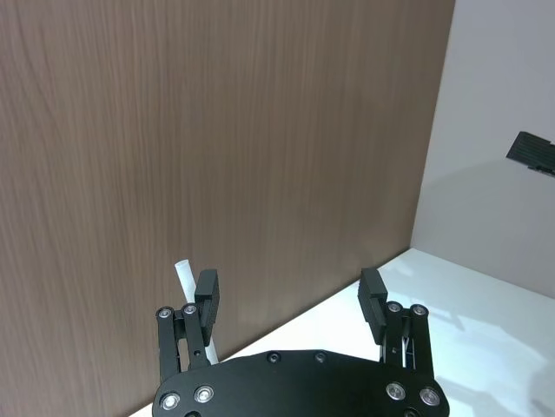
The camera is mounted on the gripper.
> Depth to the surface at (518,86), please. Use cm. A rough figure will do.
Approximately 58cm.
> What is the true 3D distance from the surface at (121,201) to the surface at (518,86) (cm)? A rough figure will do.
Somewhere around 65cm.
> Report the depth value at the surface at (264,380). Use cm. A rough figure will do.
12cm.
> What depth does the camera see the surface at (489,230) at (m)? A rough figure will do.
Depth: 0.67m.
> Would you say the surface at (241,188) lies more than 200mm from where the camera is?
Yes.
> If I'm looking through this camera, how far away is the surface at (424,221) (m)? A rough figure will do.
Close to 0.76m.
